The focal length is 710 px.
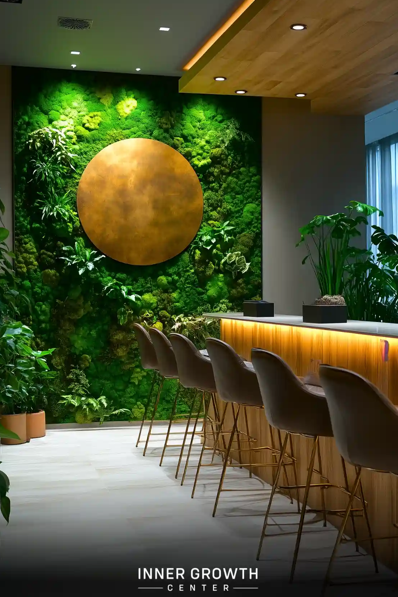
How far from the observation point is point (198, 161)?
23.5 ft

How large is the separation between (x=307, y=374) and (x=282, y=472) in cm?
87

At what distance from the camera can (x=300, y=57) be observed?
5641mm

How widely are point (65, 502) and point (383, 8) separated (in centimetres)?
370

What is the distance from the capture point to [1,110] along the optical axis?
21.7ft

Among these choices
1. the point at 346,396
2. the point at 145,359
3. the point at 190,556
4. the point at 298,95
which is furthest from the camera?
the point at 298,95

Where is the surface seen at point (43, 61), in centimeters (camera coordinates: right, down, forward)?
(-144, -220, 656)

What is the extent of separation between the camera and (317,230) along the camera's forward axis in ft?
24.2

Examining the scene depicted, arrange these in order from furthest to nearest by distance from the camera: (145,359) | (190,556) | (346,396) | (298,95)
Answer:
(298,95), (145,359), (190,556), (346,396)

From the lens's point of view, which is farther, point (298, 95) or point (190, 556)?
point (298, 95)

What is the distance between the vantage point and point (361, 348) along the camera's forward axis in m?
3.63

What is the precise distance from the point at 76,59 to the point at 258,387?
13.2ft

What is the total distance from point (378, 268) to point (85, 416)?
10.3 feet

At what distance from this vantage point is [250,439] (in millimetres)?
4925

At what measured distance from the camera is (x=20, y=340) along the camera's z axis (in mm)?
4144

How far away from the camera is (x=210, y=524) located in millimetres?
3858

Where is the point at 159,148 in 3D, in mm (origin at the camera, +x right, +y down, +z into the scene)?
(-390, -1490, 7018)

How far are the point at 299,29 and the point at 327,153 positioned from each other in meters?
2.55

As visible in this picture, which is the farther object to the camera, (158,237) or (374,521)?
(158,237)

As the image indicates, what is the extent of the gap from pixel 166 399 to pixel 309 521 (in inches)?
128

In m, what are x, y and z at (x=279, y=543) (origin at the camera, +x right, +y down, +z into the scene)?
(0.40, 1.22, 3.55)

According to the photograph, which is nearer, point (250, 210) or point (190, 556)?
point (190, 556)

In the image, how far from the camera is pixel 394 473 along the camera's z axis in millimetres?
2543
